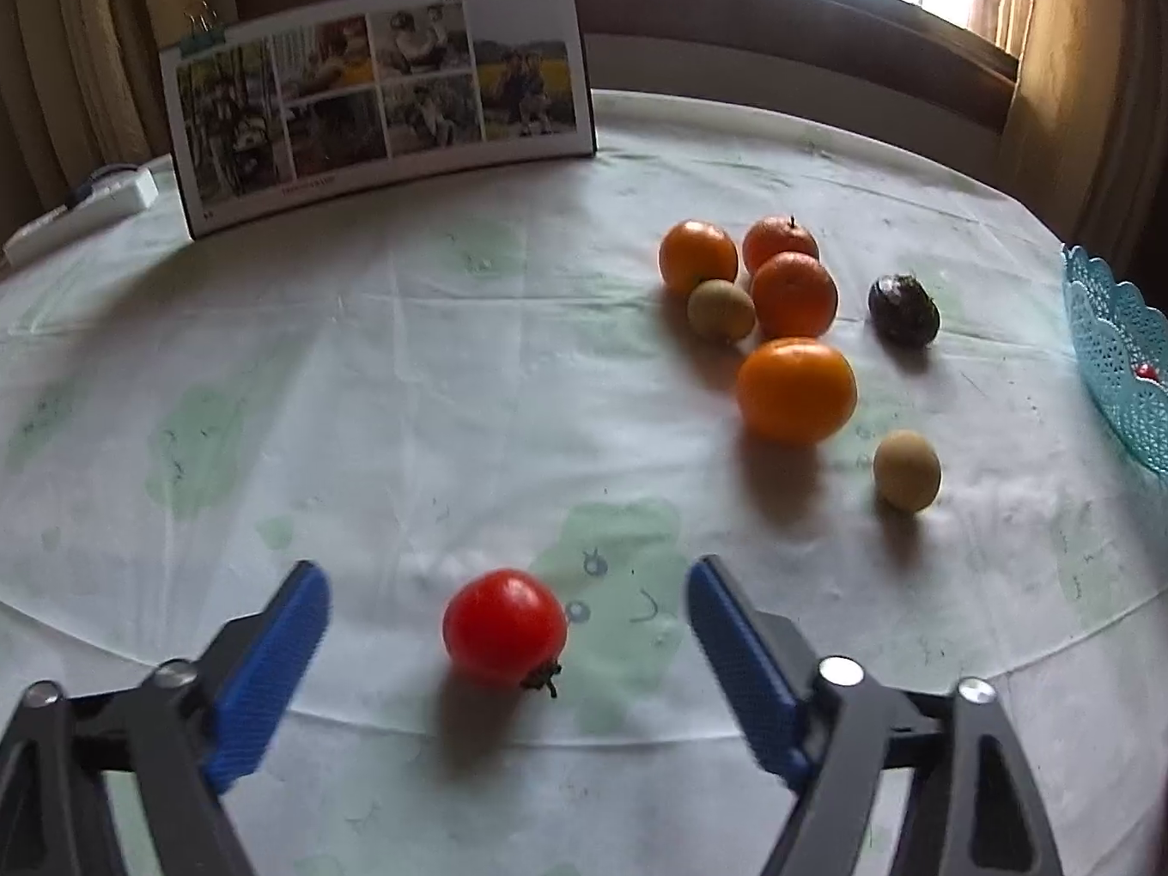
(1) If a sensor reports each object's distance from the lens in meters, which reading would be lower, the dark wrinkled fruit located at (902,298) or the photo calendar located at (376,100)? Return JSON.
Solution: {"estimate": "the dark wrinkled fruit"}
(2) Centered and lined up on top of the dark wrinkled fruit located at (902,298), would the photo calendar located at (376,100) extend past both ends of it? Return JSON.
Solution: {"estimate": "yes"}
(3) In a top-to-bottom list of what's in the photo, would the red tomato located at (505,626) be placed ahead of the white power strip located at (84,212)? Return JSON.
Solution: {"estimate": "no"}
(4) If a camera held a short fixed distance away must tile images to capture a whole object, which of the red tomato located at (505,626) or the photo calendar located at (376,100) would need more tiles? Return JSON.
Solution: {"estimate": "the photo calendar"}
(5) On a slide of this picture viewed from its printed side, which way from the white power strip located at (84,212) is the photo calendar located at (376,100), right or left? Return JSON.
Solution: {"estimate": "right"}
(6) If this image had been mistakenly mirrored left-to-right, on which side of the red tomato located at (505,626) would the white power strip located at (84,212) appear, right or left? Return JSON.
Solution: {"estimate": "right"}
